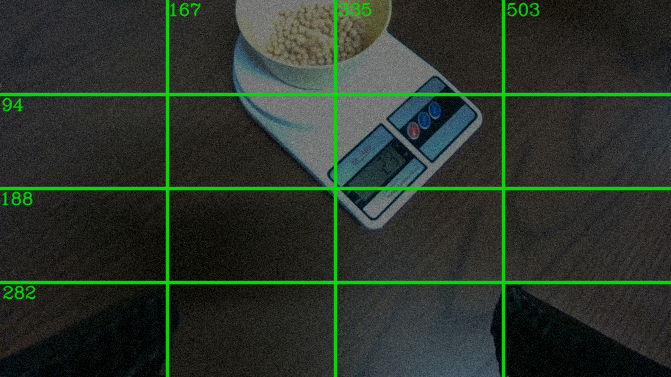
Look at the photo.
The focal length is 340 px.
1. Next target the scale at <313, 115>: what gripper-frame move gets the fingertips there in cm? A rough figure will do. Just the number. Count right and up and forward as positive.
[-2, 0, 21]
